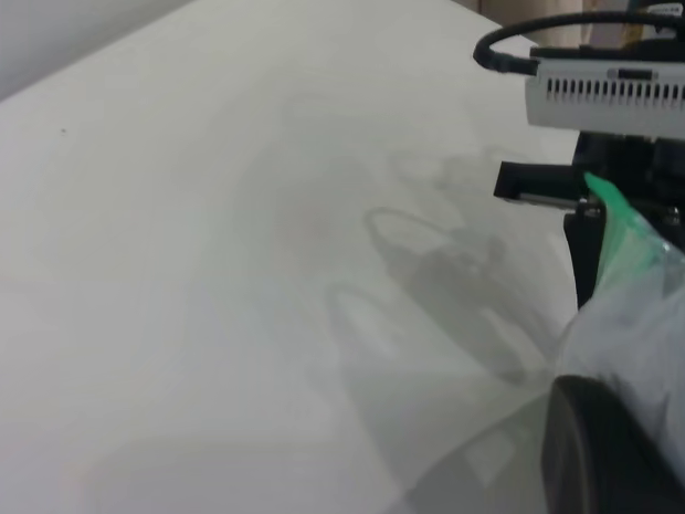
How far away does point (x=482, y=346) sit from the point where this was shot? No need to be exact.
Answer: 11in.
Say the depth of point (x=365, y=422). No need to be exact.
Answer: 10in.
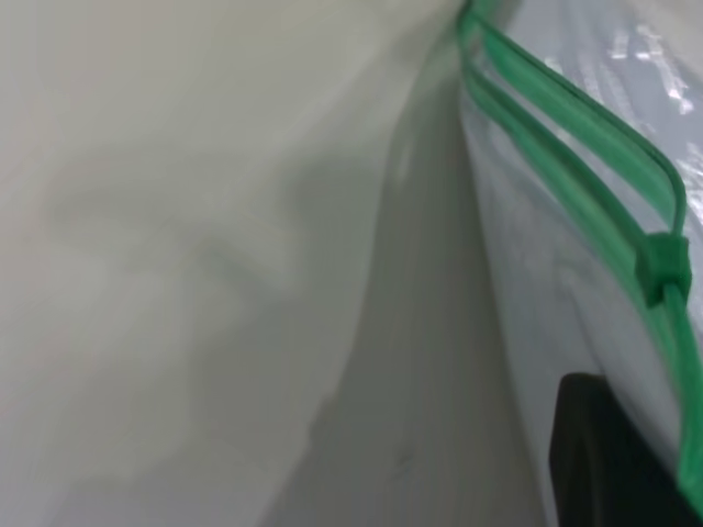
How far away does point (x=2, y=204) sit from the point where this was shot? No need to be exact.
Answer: 7in.
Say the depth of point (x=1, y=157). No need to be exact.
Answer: 7in.
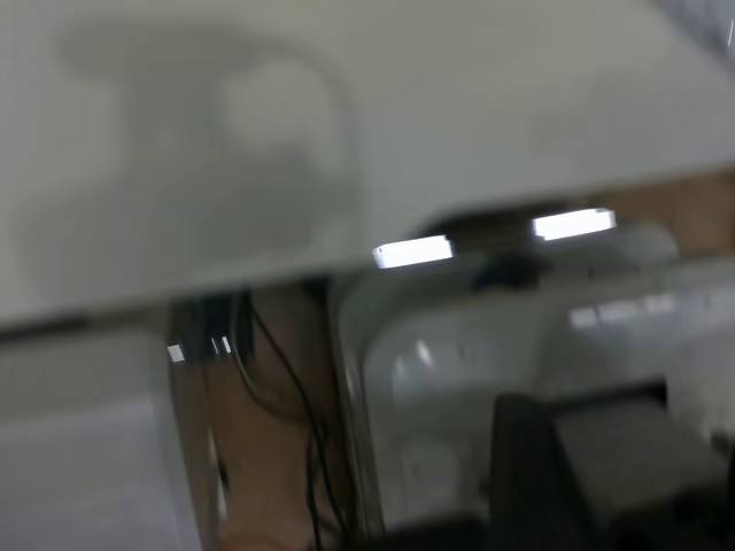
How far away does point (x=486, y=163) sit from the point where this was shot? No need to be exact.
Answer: 17in.
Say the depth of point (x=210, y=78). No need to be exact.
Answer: 15in.
